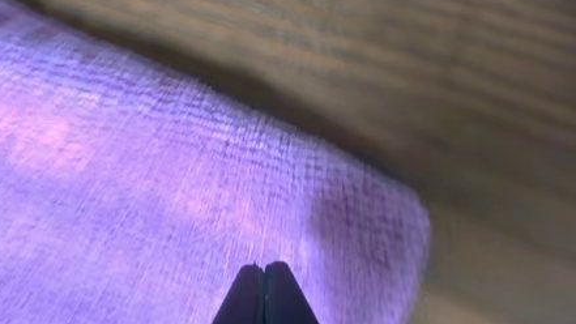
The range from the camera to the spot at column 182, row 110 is one hundred thirty-two millimetres.
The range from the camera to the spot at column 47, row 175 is one hundred thirty-seven millimetres.
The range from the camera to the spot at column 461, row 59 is one hundred twenty-six millimetres.
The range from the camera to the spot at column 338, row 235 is one hundred thirty millimetres.
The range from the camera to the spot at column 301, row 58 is one hundred thirty millimetres.
